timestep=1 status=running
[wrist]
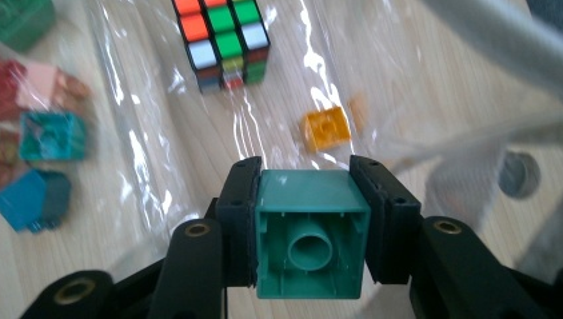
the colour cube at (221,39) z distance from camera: 7.6 in.
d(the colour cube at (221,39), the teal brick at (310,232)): 6.1 in.
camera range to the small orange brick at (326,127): 9.5 in.
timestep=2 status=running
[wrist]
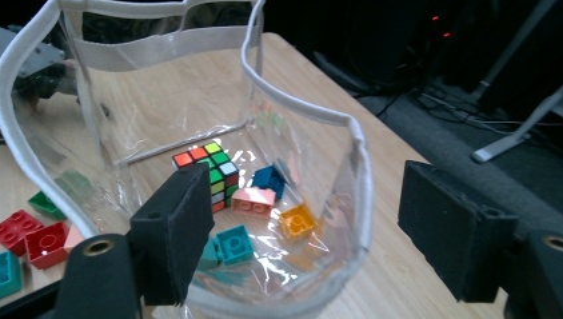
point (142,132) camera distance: 16.2 in.
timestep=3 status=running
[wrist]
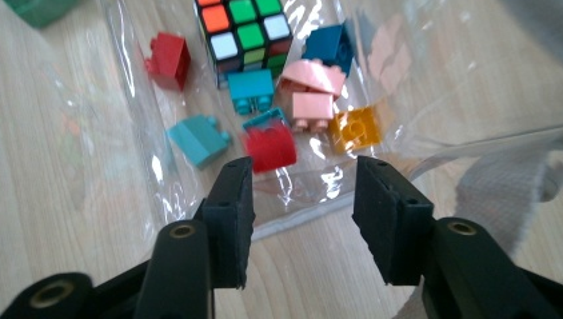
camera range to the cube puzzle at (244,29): 7.4 in.
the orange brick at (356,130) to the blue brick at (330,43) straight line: 2.8 in.
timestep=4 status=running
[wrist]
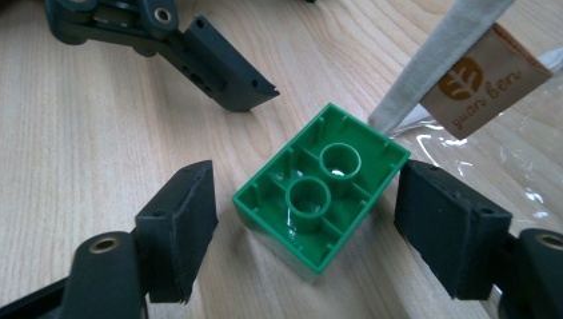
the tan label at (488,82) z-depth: 3.0 in.
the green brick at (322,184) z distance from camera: 3.1 in.
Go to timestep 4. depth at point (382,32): 6.2 in.
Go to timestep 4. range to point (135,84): 5.4 in.
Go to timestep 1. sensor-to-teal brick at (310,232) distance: 3.3 in.
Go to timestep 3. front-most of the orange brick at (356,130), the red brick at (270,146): The red brick.
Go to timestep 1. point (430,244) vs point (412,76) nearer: Point (430,244).
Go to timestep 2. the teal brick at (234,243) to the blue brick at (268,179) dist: 3.4 in.
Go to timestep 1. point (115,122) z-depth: 9.1 in.
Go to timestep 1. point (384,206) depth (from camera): 2.9 in.
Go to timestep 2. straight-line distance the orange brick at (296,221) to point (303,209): 0.6 in.
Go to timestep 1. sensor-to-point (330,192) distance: 3.6 in.
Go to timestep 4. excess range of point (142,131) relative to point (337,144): 1.5 in.
